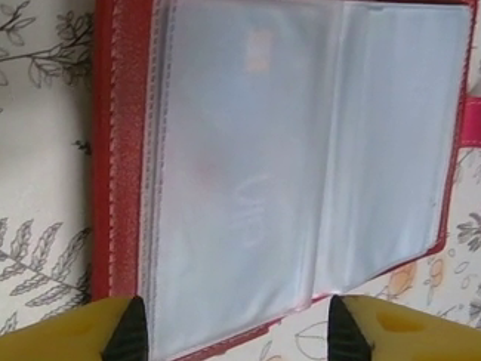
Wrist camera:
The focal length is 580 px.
**Question:** From the wrist camera view, how far is the open red card holder seen at x=281, y=154 from the fingertips? Reply in plain English.
**Answer:** 70 millimetres from the fingertips.

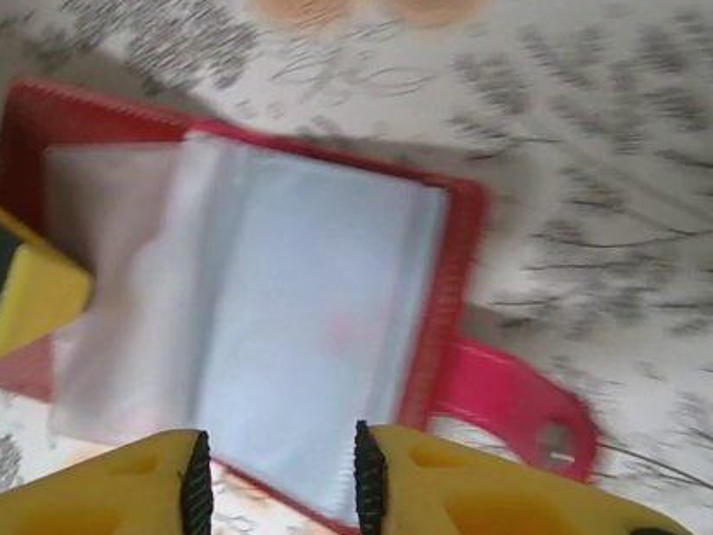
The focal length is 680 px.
**Question:** From the wrist camera view, how far is the tab strap seen at x=516, y=412 from the fingertips? Reply in plain English.
**Answer:** 112 millimetres from the fingertips.

